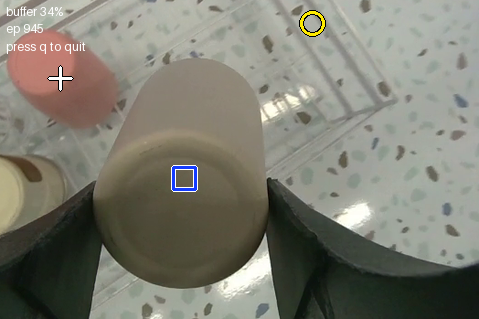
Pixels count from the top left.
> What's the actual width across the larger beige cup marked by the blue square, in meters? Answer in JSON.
{"estimate_m": 0.06}
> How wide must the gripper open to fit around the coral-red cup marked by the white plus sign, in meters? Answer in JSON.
{"estimate_m": 0.07}
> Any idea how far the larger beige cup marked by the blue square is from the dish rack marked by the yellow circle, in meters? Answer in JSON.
{"estimate_m": 0.40}
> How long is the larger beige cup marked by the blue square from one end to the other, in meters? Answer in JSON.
{"estimate_m": 0.10}
